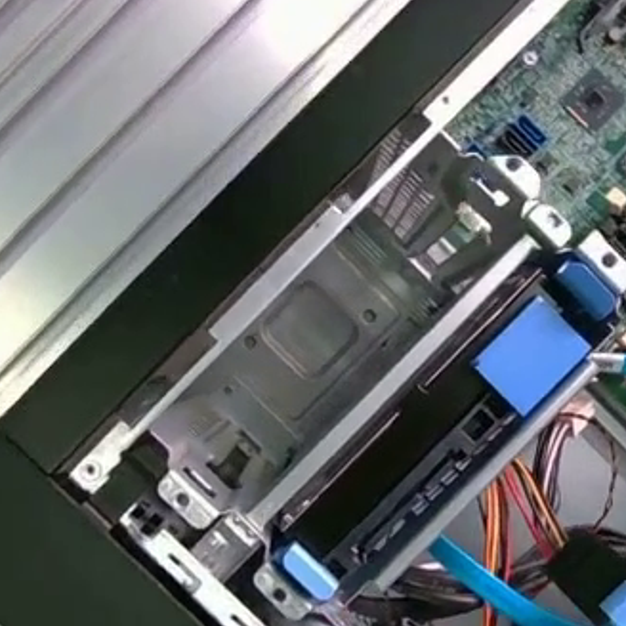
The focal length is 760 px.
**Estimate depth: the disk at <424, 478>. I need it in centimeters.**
About 20.6 cm

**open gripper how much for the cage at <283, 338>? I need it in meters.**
About 0.054 m

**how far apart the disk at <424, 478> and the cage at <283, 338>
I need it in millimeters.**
About 163 mm

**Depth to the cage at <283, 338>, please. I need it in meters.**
About 0.356 m

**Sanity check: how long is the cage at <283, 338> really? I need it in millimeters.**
About 131 mm

